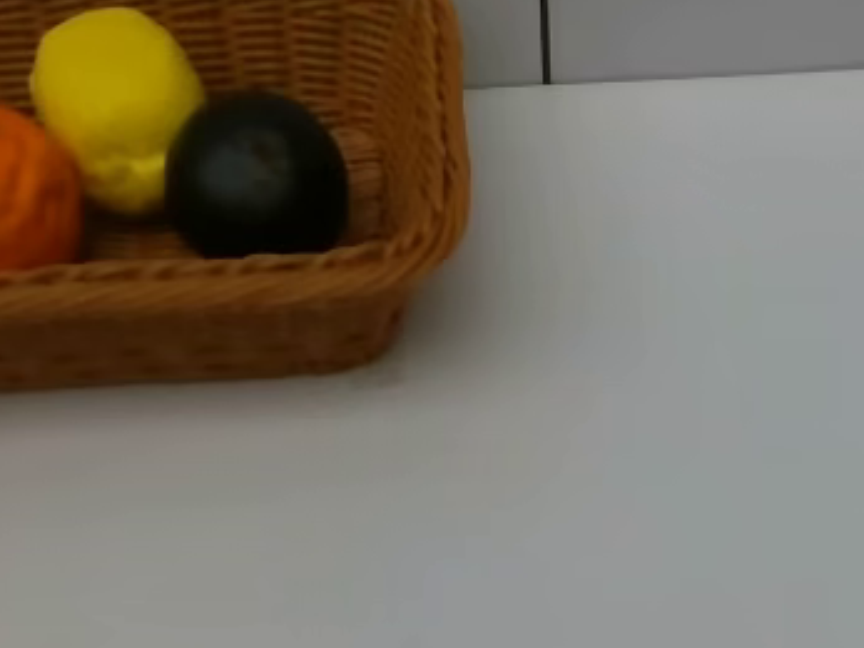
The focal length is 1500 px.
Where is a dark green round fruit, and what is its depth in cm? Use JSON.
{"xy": [257, 175], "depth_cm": 51.2}
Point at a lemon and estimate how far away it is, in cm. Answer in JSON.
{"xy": [118, 88], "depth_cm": 53.1}
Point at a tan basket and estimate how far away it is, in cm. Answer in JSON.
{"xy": [357, 38], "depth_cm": 60.1}
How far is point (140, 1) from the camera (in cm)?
58.3
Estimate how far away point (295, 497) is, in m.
0.495
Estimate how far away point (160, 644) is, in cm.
45.4
